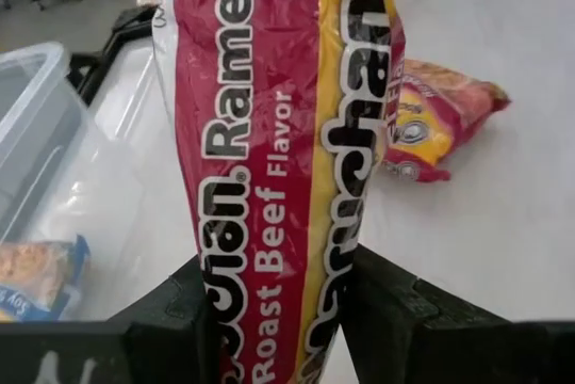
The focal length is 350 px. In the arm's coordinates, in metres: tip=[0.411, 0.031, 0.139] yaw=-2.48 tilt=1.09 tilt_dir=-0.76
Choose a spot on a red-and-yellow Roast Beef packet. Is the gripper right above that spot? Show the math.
Red-and-yellow Roast Beef packet: at (278, 180)
Going straight down, the gripper lands at: (285, 255)
Error right in the picture ≈ 0.008 m, after correcting for the viewing angle (in raw pixels, the point is left of the landing spot)
Error up in the picture ≈ -0.011 m, after correcting for the viewing angle (in raw pixels, the point is above the landing spot)
Picture right, in the arm's axes = (cos(yaw), sin(yaw)) = (cos(-2.48), sin(-2.48)) = (-0.789, -0.614)
Picture up, in the arm's axes = (-sin(yaw), cos(yaw)) = (0.614, -0.789)
Move = error right × picture right + error up × picture up = 0.008 × (-0.789, -0.614) + (-0.011) × (0.614, -0.789) = (-0.013, 0.004) m
Goal = tip + move = (0.411, 0.031) + (-0.013, 0.004) = (0.398, 0.035) m
Distance to move = √((-0.013)² + 0.004²) = 0.014 m
Lined up (within 0.02 m)? 0.014 < 0.02, so yes
